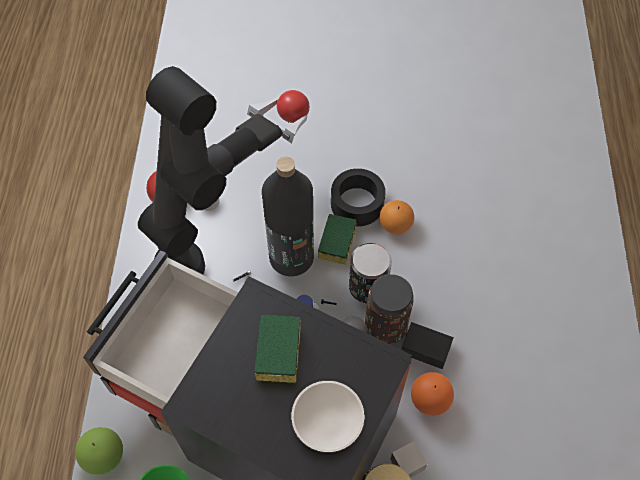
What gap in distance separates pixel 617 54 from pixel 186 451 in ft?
6.866

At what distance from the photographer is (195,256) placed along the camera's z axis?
1488 mm

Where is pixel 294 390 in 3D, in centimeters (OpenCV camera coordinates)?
(-3.6, 21.5, 111.5)

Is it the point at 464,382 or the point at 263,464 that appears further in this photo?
the point at 464,382

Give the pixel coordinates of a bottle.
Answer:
(289, 219)

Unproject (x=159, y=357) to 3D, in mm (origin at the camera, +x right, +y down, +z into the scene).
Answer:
(-252, 185, 1227)

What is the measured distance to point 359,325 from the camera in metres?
1.397

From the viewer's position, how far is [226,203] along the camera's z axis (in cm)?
158.9

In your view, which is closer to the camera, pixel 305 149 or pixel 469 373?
pixel 469 373

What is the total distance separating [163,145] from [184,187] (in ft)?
0.239

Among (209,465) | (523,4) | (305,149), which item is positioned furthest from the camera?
(523,4)

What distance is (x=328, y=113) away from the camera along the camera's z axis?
1706 mm

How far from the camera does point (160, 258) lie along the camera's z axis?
1.238 metres

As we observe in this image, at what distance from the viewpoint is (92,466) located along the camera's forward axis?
126.8cm

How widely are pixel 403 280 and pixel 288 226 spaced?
0.219 metres

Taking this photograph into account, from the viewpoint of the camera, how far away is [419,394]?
132.8cm

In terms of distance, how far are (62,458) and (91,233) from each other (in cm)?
65.9

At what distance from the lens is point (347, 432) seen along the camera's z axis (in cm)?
107.8
